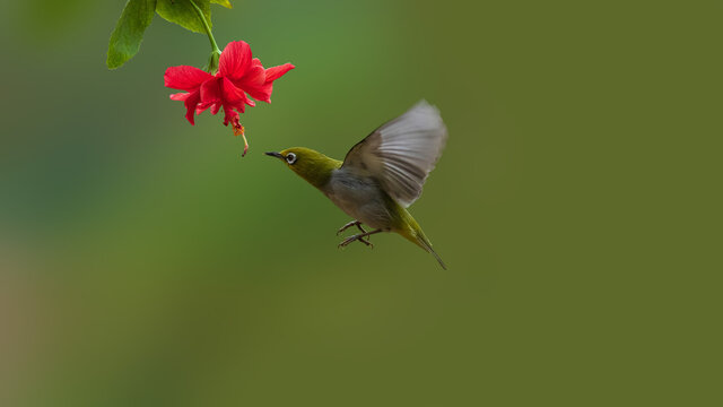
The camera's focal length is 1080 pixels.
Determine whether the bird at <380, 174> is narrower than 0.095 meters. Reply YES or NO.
YES

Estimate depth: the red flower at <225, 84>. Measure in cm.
54.5 centimeters

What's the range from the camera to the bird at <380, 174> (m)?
0.580 meters

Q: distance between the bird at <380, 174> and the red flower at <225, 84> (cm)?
9.7 centimeters

